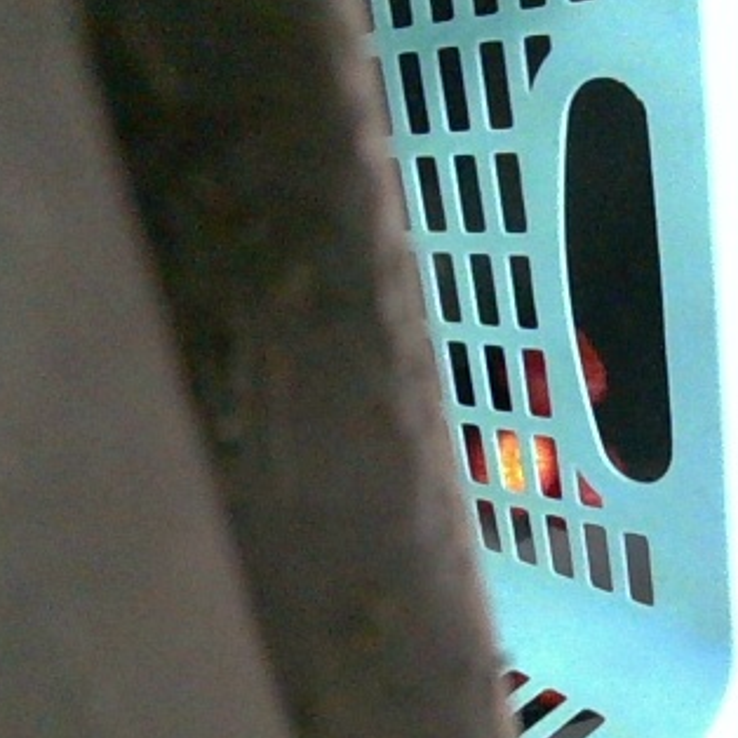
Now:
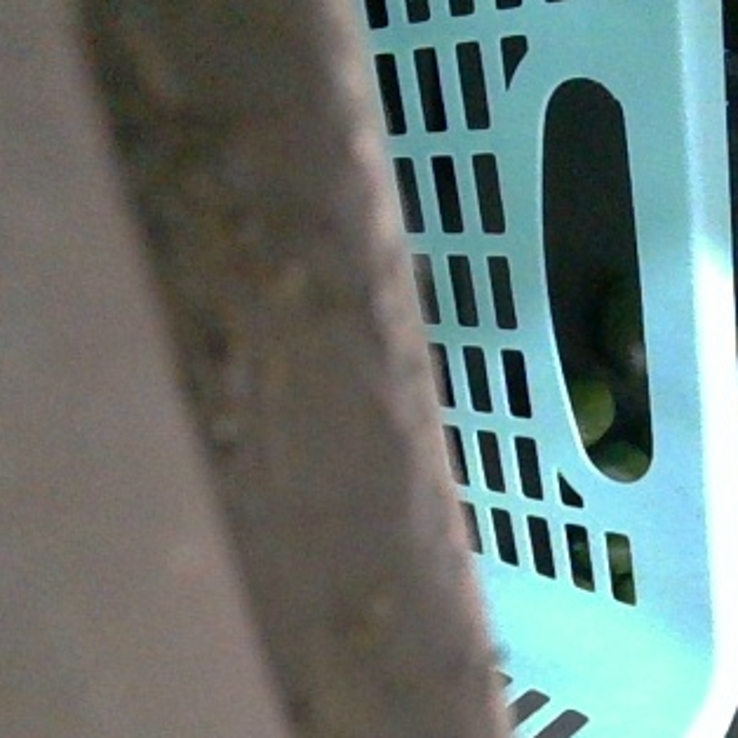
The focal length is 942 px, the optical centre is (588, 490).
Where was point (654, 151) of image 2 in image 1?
moved
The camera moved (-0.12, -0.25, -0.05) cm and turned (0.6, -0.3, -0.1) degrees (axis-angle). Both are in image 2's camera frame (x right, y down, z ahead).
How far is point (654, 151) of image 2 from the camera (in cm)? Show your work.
Same point in image 1: it moved, so can't triangulate
Depth ≈ 22.3 cm
